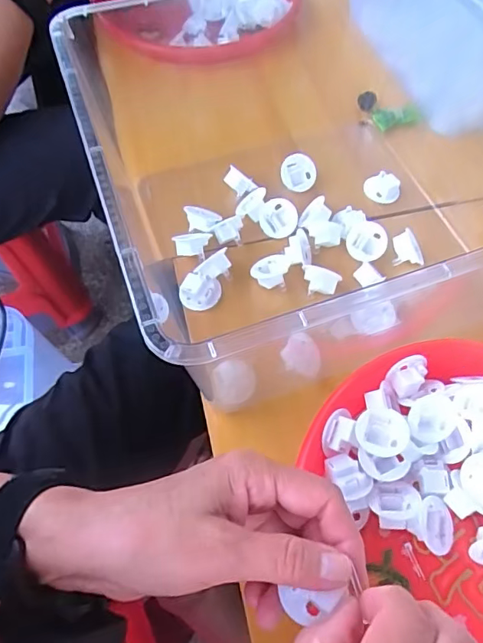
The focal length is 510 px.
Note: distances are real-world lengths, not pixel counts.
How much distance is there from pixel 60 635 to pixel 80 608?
1.4 cm

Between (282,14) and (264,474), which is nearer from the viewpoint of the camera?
(264,474)

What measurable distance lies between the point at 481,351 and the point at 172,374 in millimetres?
262

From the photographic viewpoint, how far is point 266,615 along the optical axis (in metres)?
0.241

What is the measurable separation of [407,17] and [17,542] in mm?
566

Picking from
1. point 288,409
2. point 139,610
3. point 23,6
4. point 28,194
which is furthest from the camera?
point 139,610

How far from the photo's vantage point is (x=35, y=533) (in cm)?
23.1

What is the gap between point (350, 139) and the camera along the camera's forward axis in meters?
0.512

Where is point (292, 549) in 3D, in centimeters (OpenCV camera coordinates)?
(2.3, 9.9, 22.1)

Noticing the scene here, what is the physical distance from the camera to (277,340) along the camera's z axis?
1.210 feet

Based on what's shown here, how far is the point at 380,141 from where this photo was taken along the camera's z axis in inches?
20.15

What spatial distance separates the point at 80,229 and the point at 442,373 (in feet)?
2.739

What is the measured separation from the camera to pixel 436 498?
1.033 feet

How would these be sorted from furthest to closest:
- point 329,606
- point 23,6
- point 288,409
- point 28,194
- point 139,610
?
point 139,610
point 28,194
point 23,6
point 288,409
point 329,606

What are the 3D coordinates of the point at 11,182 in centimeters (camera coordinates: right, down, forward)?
(-24.1, -14.7, 55.2)

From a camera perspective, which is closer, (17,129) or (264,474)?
(264,474)

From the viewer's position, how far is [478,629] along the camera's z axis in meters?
0.289

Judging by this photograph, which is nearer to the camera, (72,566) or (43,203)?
(72,566)

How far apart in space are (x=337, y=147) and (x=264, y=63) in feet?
0.448

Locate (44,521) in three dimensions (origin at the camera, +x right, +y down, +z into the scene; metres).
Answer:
(-0.086, 0.087, 0.231)

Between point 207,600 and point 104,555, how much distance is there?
542 mm

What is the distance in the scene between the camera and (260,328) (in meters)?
0.369

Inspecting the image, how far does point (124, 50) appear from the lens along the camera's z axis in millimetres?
541
